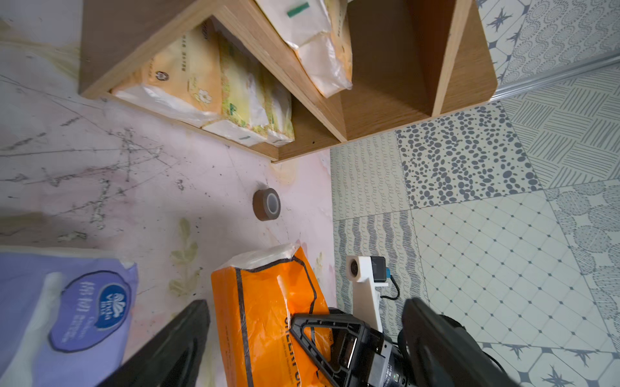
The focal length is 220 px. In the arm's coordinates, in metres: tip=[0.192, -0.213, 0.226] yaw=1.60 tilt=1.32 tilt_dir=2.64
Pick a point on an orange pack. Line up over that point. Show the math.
Orange pack: at (261, 294)
Where the gripper would land: (116, 315)
Error right in the picture ≈ 0.083 m
Error up in the picture ≈ 0.017 m
Picture right, in the arm's axes = (cos(yaw), sin(yaw)) = (cos(1.60), sin(1.60)) = (-0.029, 1.000)
Picture up, in the arm's axes = (-sin(yaw), cos(yaw)) = (-1.000, -0.029)
Move = error right × picture right + error up × picture up = 0.083 × (-0.029, 1.000) + 0.017 × (-1.000, -0.029) = (-0.019, 0.083) m
New position = tip + move = (0.192, -0.213) + (-0.019, 0.083) = (0.173, -0.130) m
Distance to move = √((-0.019)² + 0.083²) = 0.085 m
Lined up before the move (within 0.02 m)? 0.085 ≥ 0.02, so no
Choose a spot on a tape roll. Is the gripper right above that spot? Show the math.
Tape roll: at (265, 200)
Where the gripper would land: (116, 315)
Error right in the picture ≈ 0.187 m
Error up in the picture ≈ 0.175 m
Picture right, in the arm's axes = (cos(yaw), sin(yaw)) = (cos(1.60), sin(1.60)) = (-0.029, 1.000)
Picture up, in the arm's axes = (-sin(yaw), cos(yaw)) = (-1.000, -0.029)
Move = error right × picture right + error up × picture up = 0.187 × (-0.029, 1.000) + 0.175 × (-1.000, -0.029) = (-0.180, 0.182) m
New position = tip + move = (0.192, -0.213) + (-0.180, 0.182) = (0.012, -0.031) m
Distance to move = √((-0.180)² + 0.182²) = 0.256 m
Lined up (within 0.02 m)? 0.256 ≥ 0.02, so no
